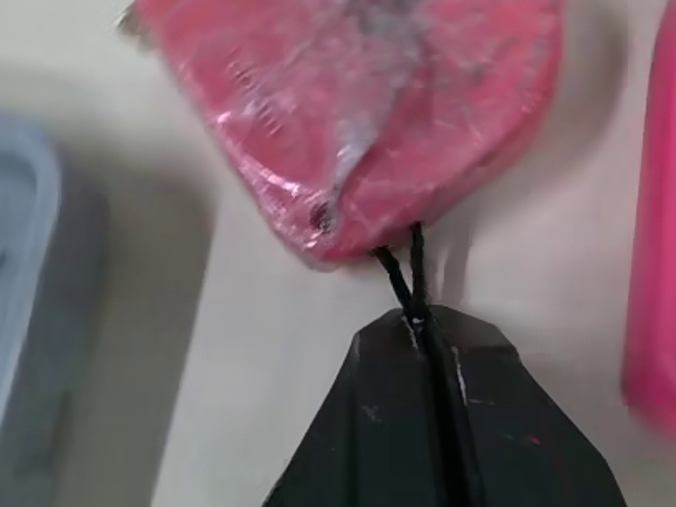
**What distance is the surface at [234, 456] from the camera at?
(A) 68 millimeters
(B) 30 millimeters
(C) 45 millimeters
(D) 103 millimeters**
D

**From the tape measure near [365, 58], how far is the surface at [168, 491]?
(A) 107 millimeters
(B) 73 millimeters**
B

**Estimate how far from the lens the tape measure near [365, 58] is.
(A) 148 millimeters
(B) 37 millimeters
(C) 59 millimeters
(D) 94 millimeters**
D

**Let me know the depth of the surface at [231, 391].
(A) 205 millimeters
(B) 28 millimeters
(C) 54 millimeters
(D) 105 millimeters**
D

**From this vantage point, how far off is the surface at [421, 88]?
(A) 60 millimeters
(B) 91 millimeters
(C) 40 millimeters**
B

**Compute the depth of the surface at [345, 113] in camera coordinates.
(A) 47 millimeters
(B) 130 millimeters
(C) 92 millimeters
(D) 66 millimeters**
C

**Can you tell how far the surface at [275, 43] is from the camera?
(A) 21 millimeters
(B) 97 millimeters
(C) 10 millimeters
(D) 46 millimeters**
B

